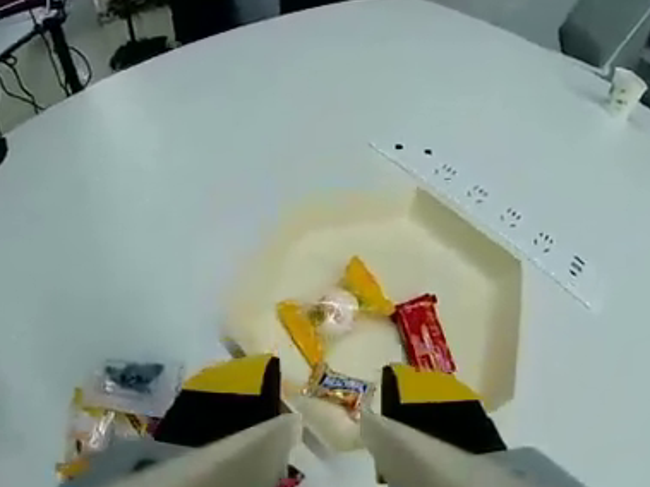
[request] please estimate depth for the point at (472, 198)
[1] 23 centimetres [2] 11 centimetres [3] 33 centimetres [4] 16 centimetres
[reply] [3]
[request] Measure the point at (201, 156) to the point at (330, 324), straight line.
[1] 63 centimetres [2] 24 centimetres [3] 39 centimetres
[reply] [2]
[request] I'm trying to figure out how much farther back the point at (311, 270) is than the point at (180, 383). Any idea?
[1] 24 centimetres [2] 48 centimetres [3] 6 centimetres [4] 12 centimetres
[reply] [3]
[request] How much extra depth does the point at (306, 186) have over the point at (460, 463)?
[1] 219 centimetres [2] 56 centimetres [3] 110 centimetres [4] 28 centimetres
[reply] [4]
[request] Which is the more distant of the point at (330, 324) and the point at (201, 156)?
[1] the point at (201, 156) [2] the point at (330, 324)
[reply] [1]
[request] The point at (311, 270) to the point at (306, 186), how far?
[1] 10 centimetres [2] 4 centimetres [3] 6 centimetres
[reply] [1]
